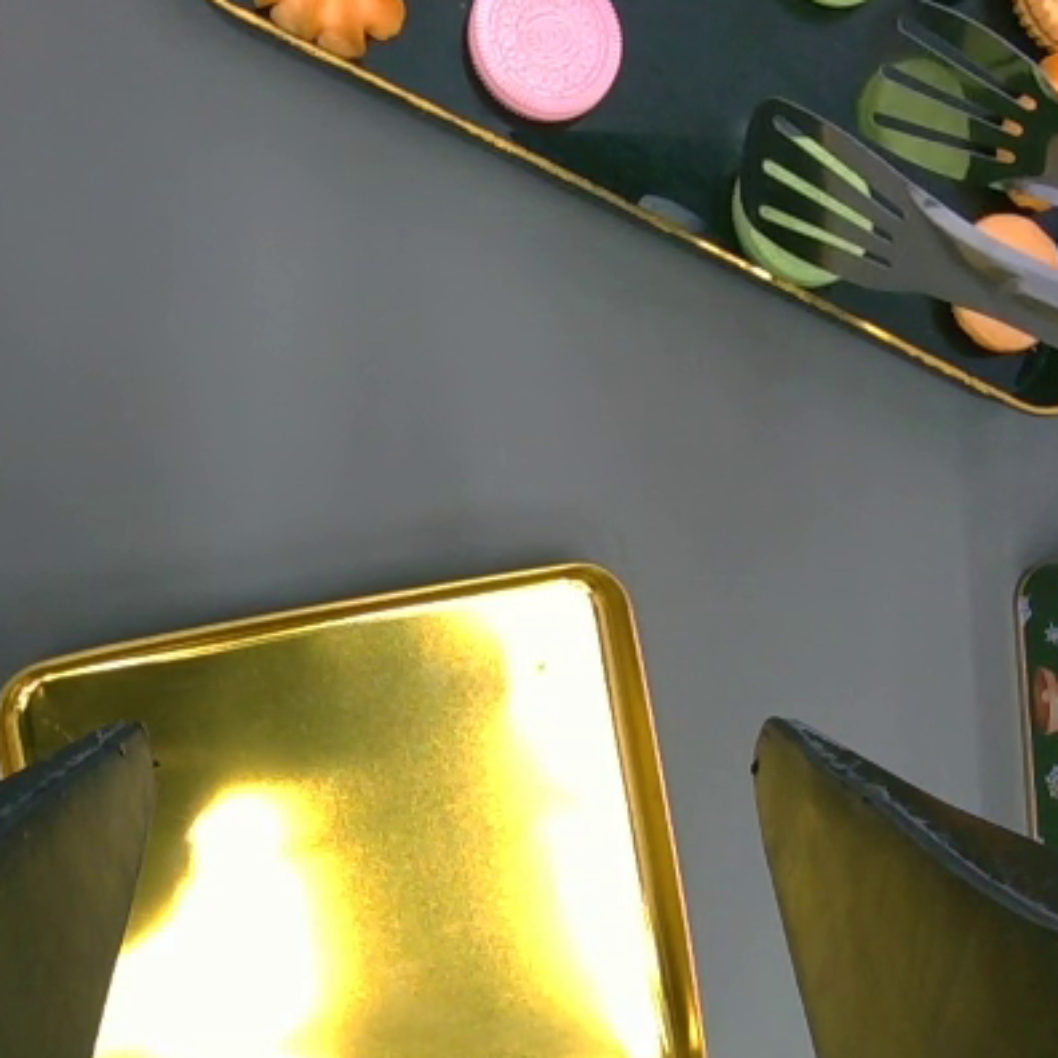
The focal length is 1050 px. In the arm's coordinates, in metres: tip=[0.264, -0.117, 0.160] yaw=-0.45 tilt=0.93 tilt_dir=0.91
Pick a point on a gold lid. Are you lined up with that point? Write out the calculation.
Gold lid: pixel (351, 880)
Going straight down, the gripper lands at: (315, 700)
Gap right in the picture ~ 0.010 m
Gap up in the picture ~ -0.051 m
Picture right, in the arm's axes = (cos(yaw), sin(yaw)) = (cos(-0.45), sin(-0.45)) = (0.900, -0.435)
Picture up, in the arm's axes = (-sin(yaw), cos(yaw)) = (0.435, 0.900)
Move = gap right * picture right + gap up * picture up = 0.010 * (0.900, -0.435) + (-0.051) * (0.435, 0.900) = (-0.013, -0.050) m
New position = tip + move = (0.264, -0.117) + (-0.013, -0.050) = (0.251, -0.167) m
Length of the move = sqrt((-0.013)**2 + (-0.050)**2) = 0.052 m
Lined up (within 0.02 m)? 0.052 >= 0.02, so no
